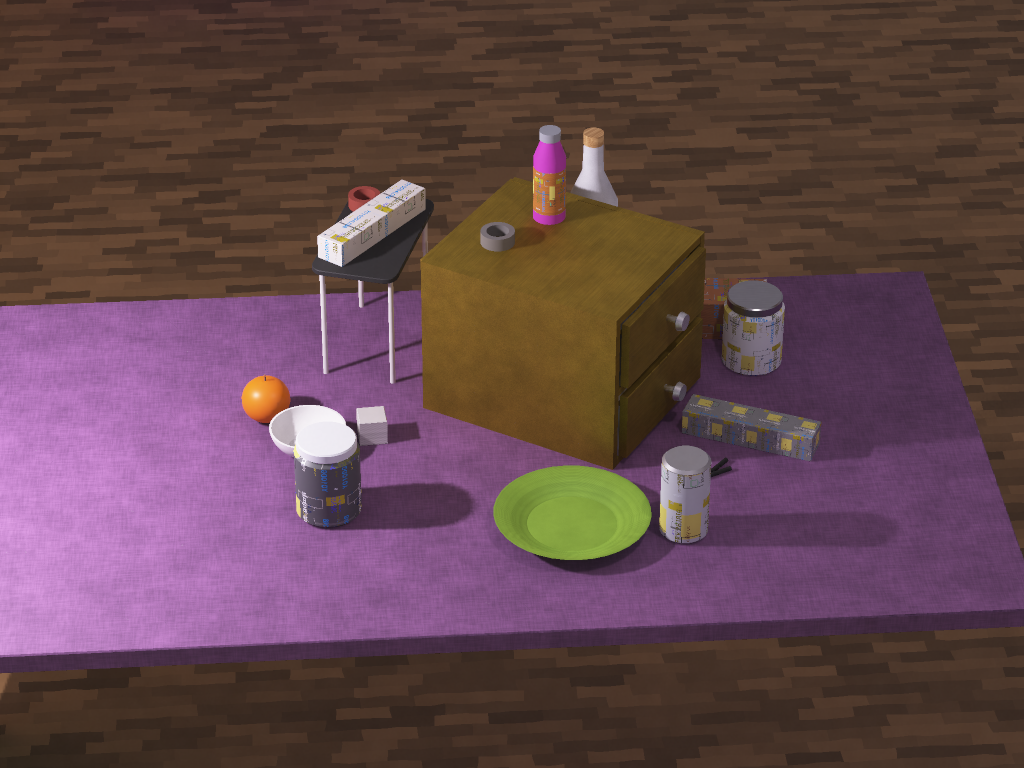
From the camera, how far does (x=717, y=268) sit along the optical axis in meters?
6.239

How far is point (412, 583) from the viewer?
400.8 cm

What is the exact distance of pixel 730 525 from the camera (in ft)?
13.501

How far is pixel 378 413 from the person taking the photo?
4.265m

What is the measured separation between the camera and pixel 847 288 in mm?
4612

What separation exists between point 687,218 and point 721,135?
36.7 cm

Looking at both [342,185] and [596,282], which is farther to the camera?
[342,185]

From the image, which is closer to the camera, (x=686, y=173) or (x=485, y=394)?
(x=485, y=394)

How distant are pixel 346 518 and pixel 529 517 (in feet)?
0.818

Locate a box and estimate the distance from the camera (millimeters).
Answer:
(751, 427), 4243 millimeters

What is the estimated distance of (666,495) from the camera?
4.046 metres

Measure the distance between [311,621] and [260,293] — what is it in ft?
7.491

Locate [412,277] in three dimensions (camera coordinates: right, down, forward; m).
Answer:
(-0.204, -0.219, 6.208)

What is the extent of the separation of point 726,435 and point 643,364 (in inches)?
7.07

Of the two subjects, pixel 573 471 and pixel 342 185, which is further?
pixel 342 185

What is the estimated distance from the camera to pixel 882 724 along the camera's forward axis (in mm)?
5055

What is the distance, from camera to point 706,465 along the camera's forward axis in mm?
4023

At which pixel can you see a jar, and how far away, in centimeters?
(753, 328), 436.1 centimeters

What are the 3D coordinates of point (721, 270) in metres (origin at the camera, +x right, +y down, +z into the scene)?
(0.432, -0.234, 6.233)
